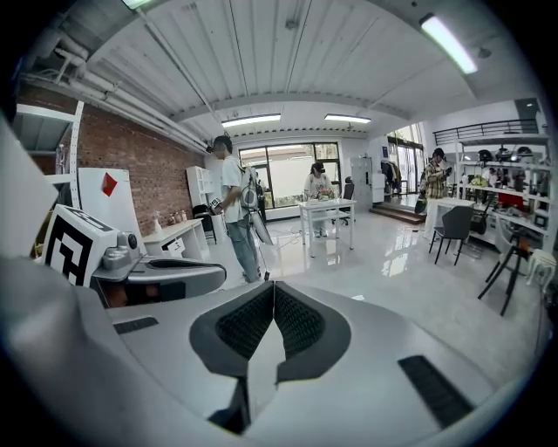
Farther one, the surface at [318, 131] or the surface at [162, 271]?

The surface at [318, 131], I'd say.

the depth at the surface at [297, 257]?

Estimated at 2.04 m.

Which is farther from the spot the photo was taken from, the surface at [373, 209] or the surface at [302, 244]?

The surface at [373, 209].

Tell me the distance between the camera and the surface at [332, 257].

Around 1.88 m.

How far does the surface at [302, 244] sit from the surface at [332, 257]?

It comes to 0.71 m.

